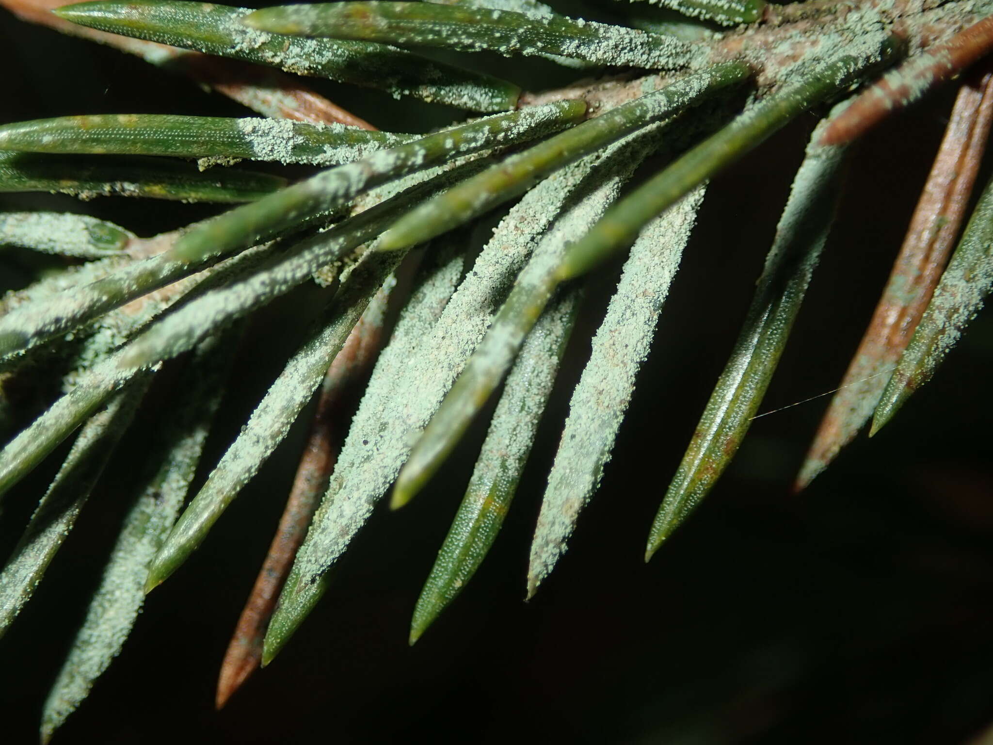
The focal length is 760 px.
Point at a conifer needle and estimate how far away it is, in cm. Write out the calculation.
Pixel: (756, 337)
Opposite edges: (646, 560), (839, 149)
Size in the image = sqrt((839 - 646)^2 + (560 - 149)^2) = 454 px
Actual size: about 1.4 cm
Depth = focal length * actual size / size in the image = 760 * 1.4 / 454 = 2.3 cm
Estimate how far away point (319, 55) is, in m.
0.022
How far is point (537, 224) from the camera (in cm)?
2.2
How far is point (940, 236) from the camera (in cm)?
2.4
